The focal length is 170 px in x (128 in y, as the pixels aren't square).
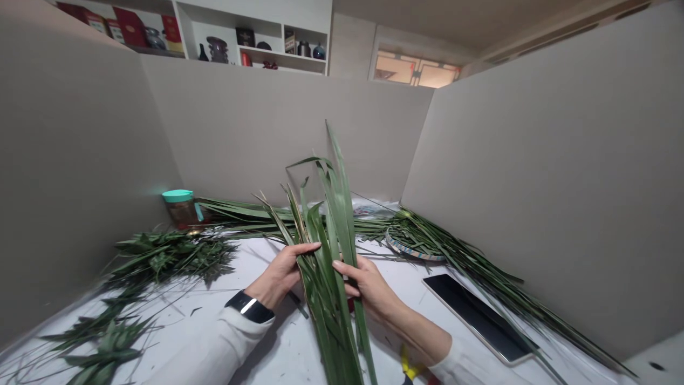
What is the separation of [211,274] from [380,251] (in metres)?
0.424

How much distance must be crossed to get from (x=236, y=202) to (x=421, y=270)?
63.3cm

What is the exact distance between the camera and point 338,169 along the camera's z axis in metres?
0.423

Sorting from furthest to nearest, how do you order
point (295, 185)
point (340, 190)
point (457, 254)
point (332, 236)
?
point (295, 185) > point (457, 254) > point (340, 190) > point (332, 236)

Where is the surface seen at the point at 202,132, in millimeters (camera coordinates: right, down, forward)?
(-454, -259, 526)

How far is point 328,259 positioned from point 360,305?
9.8 cm

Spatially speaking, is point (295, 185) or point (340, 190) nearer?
point (340, 190)

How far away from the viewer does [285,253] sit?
0.928 ft

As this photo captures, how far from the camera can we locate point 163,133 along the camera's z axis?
455 mm

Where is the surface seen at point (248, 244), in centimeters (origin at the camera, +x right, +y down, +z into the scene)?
(-27.6, 20.1, 48.6)

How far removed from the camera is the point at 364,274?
0.857 feet

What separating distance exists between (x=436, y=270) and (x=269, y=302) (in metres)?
0.403

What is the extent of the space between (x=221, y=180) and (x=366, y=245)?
1.878ft

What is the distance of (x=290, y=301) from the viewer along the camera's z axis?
31.6 centimetres

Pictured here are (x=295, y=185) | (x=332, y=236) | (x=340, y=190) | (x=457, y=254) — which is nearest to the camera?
(x=332, y=236)

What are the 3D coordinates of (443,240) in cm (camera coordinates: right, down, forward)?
(27.4, 17.3, 48.1)

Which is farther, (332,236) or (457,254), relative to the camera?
(457,254)

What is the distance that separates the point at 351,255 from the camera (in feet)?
0.994

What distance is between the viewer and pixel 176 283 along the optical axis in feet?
1.115

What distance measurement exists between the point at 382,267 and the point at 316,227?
237 millimetres

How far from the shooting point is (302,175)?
57.0cm

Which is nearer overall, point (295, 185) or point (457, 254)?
point (457, 254)

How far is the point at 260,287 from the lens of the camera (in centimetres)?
24.2
